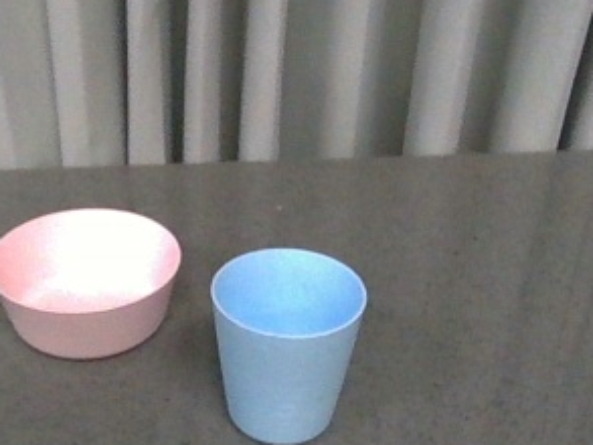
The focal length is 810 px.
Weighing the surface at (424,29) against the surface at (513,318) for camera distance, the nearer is the surface at (513,318).
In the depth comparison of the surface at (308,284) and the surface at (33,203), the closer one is the surface at (308,284).
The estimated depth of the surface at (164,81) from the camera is 0.696 metres.
